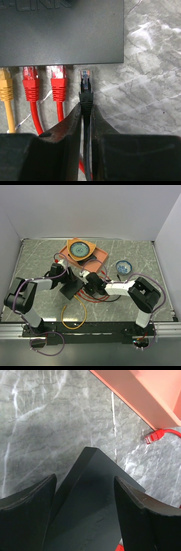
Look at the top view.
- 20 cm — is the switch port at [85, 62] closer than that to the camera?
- Yes
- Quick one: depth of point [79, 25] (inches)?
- 4.5 in
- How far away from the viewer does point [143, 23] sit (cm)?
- 13.2 cm
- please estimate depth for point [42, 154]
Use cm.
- 3.6 cm
